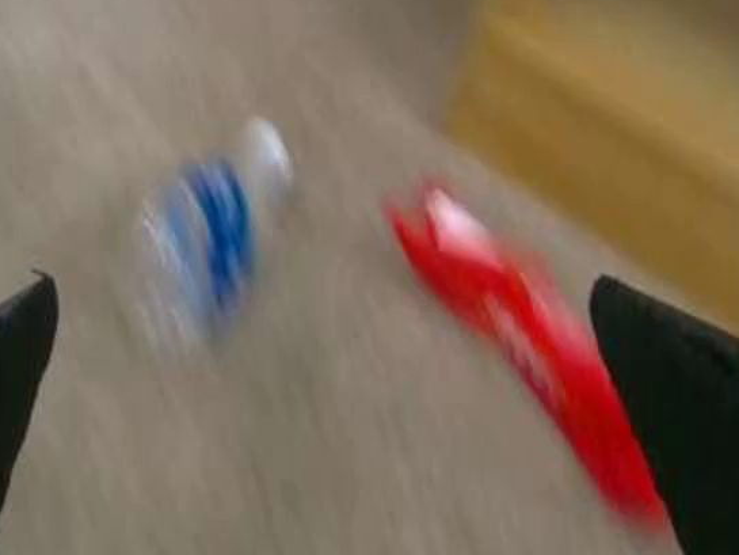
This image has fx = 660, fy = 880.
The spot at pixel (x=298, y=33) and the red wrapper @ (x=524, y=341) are 12.2 inches apart.
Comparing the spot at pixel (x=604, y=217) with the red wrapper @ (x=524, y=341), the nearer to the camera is the red wrapper @ (x=524, y=341).
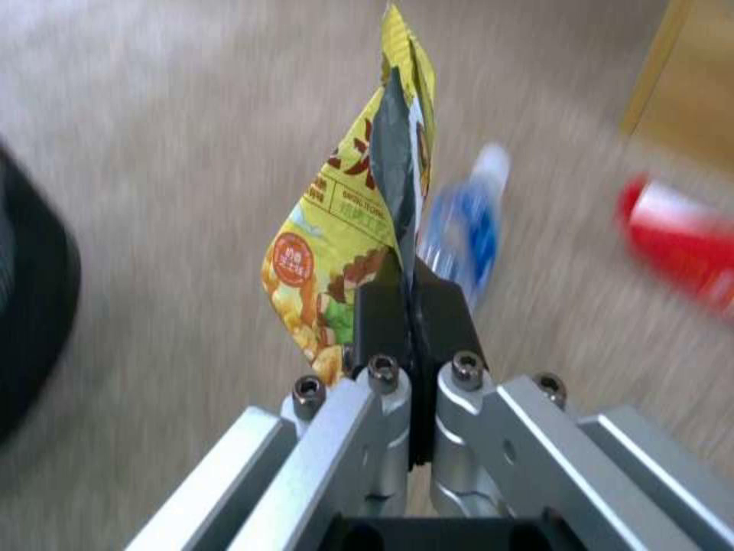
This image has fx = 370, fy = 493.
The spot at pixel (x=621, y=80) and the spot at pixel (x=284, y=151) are 16.8 inches apart.
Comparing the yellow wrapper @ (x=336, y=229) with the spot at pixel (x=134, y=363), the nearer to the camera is the yellow wrapper @ (x=336, y=229).
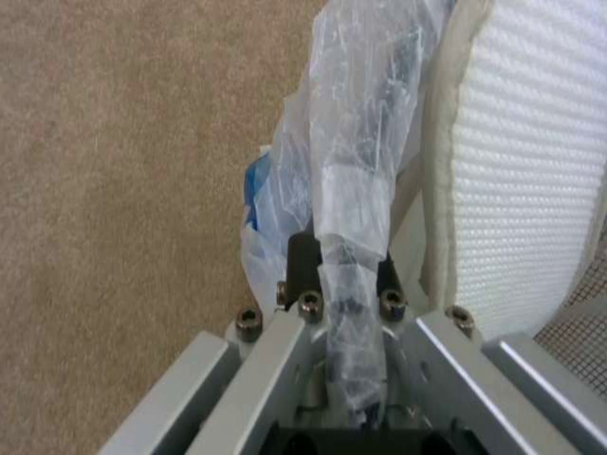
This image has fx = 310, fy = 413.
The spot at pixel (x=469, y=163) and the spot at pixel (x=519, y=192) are 1.4 inches apart.
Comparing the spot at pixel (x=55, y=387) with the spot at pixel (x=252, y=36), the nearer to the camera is the spot at pixel (x=55, y=387).
